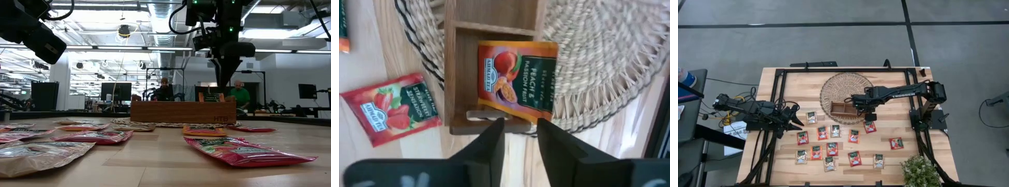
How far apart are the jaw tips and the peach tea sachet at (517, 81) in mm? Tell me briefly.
42mm.
